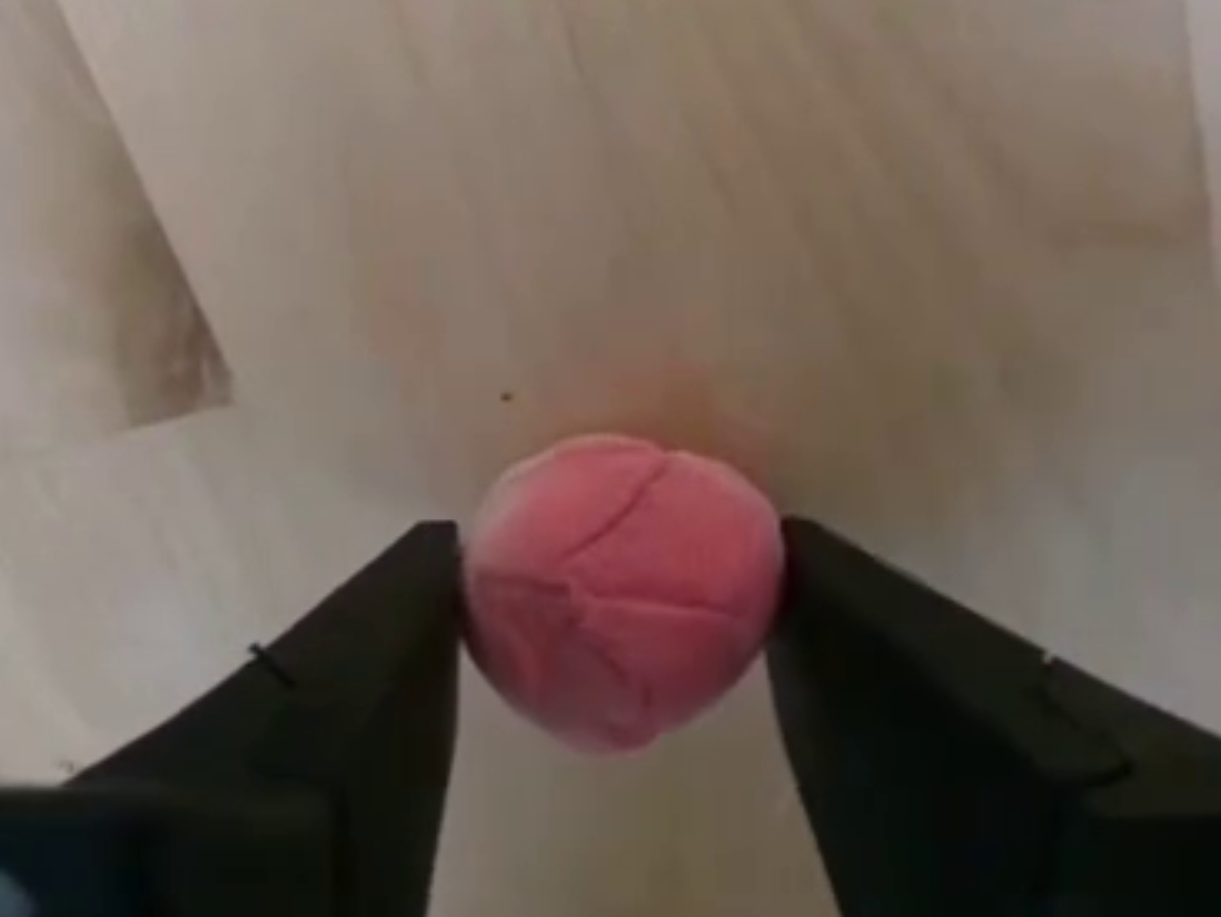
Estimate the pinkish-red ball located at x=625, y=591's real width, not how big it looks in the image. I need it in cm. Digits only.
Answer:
2.7
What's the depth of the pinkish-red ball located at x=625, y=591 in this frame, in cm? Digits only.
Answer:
9.0
